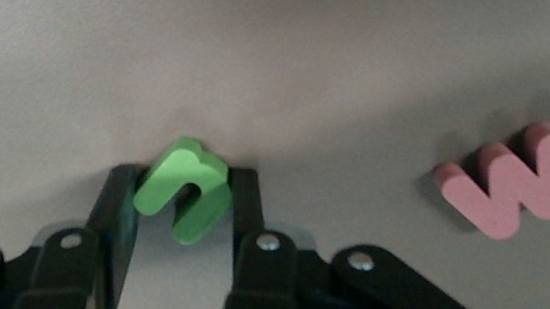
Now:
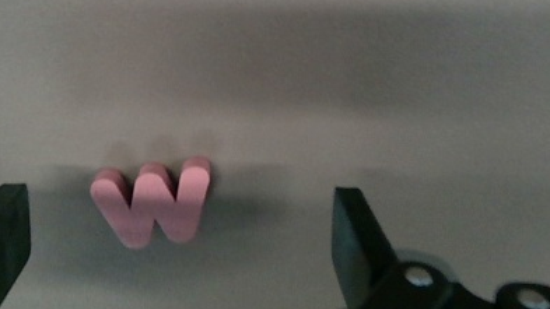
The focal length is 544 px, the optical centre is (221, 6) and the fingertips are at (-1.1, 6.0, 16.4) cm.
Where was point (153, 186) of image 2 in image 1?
[509, 167]
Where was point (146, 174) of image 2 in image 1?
[497, 157]
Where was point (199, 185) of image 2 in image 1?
out of view
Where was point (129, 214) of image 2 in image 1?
[490, 204]
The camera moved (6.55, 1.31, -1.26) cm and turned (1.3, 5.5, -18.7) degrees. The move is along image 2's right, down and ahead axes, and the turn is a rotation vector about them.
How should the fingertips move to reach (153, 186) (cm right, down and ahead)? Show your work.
Same point in image 1: (509, 167)
Lens distortion: small
With the camera's turn undone = (509, 167) rotated by (-1.3, -5.5, 18.7) degrees = (383, 247)
Shift in x = 383 - 153 = 230 px
Pixels from centre = 383 - 221 = 162 px
Depth = (focal length × move right - pixels from centre × move ahead) / shift = (544 × 6.55 - 162 × (-1.26)) / 230 = (3563.2 - (-204.12)) / 230 = 3767.32 / 230 = 16.4 cm
Right of the camera = (x - centre x) × depth / focal length = (153 - 221) × 16.4 / 544 = -2.0 cm
Down from the camera = (y - centre y) × depth / focal length = (186 - 6) × 16.4 / 544 = 5.4 cm
Offset = (right, down, depth) - fingertips = (-2.0, 5.4, 16.4) - (-1.1, 6.0, 16.4) = (-0.9, -0.6, 0.0) cm
Between the fingers? yes
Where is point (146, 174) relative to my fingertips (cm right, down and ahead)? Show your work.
Same point in image 1: (497, 157)
Lens distortion: small
With the camera's turn undone = (497, 157) rotated by (-1.3, -5.5, 18.7) degrees = (375, 234)
Shift in x = 375 - 146 = 229 px
Pixels from centre = 375 - 221 = 154 px
Depth = (focal length × move right - pixels from centre × move ahead) / shift = (544 × 6.55 - 154 × (-1.26)) / 229 = (3563.2 - (-194.04)) / 229 = 3757.24 / 229 = 16.4 cm
Right of the camera = (x - centre x) × depth / focal length = (146 - 221) × 16.4 / 544 = -2.3 cm
Down from the camera = (y - centre y) × depth / focal length = (174 - 6) × 16.4 / 544 = 5.1 cm
Offset = (right, down, depth) - fingertips = (-2.3, 5.1, 16.4) - (-1.1, 6.0, 16.4) = (-1.2, -0.9, 0.0) cm
Between the fingers? yes
